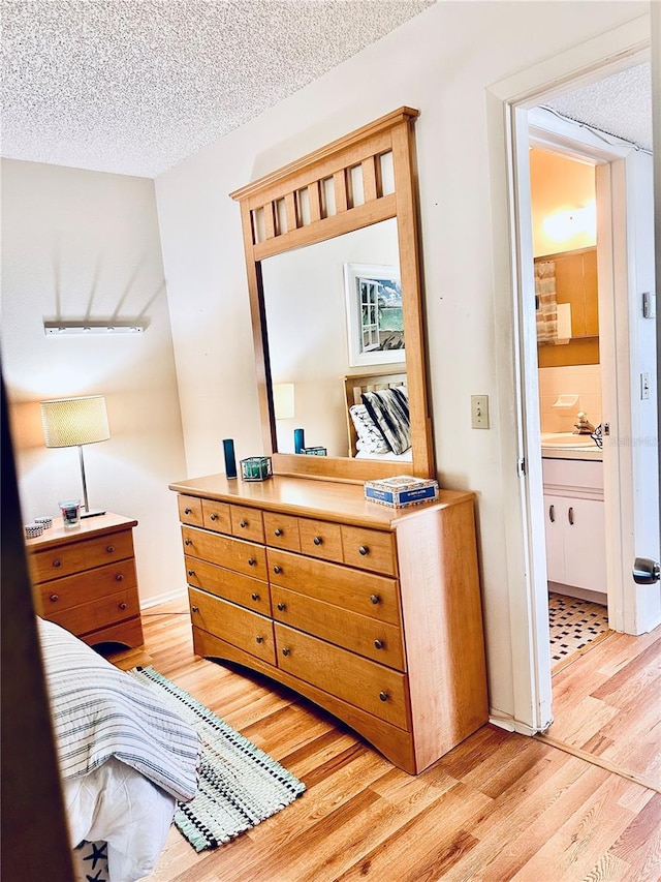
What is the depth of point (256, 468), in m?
3.010
